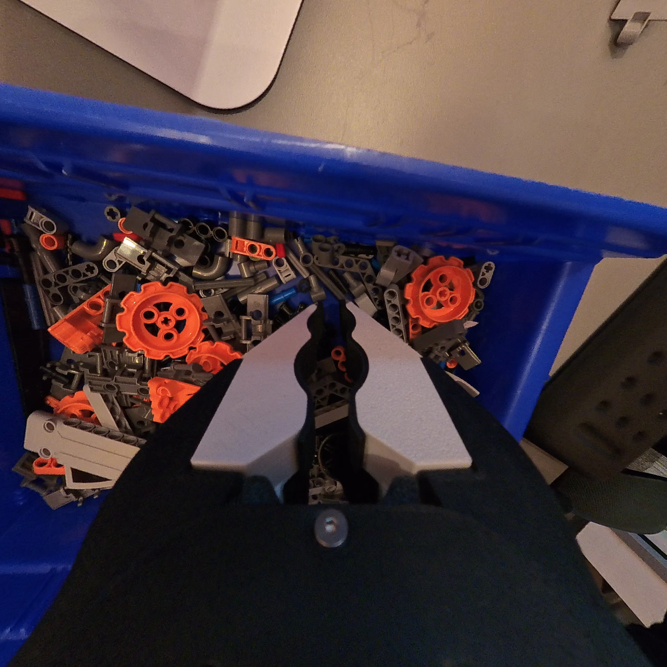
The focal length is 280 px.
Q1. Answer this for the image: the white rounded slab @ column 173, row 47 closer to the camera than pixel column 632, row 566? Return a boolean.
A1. true

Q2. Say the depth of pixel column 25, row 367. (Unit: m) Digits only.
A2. 0.151

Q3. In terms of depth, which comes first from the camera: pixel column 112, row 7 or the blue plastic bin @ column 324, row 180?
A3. blue plastic bin @ column 324, row 180

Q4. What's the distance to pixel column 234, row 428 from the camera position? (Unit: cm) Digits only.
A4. 7.1

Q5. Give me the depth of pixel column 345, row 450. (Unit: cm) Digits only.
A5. 17.7

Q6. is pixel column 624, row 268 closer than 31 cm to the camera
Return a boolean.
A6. true

